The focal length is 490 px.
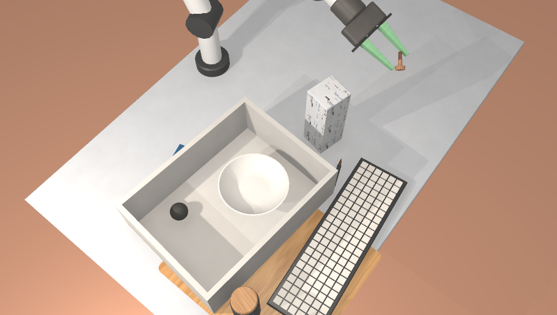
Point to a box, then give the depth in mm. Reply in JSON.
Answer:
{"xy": [326, 113], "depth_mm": 1109}

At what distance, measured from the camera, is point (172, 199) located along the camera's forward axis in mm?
1201

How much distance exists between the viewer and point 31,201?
120.3 cm

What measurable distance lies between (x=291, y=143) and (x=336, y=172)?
133 mm

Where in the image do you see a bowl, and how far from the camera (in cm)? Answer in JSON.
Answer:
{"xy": [253, 184], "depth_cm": 117.6}

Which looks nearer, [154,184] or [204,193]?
[154,184]

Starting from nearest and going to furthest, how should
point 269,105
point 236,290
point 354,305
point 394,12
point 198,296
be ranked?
point 236,290 < point 198,296 < point 269,105 < point 394,12 < point 354,305

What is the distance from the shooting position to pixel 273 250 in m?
1.117

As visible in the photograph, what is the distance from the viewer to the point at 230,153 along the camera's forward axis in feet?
4.146

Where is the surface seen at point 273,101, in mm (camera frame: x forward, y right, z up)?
(1349, -14, 154)

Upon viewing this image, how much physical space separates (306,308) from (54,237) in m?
1.322

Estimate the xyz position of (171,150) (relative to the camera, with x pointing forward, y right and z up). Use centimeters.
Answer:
(127.3, -27.9, 1.8)

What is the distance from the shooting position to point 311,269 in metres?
1.101

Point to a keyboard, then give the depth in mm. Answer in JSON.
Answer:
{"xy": [338, 243], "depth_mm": 1134}

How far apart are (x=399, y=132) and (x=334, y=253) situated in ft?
1.274

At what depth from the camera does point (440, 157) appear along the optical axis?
4.138 feet

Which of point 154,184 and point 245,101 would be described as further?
point 245,101

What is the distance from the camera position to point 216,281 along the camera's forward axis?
1102mm

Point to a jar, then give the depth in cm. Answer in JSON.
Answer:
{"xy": [245, 302], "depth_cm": 98.1}

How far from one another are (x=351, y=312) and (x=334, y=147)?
82.4 centimetres

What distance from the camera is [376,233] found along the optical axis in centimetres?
114.6
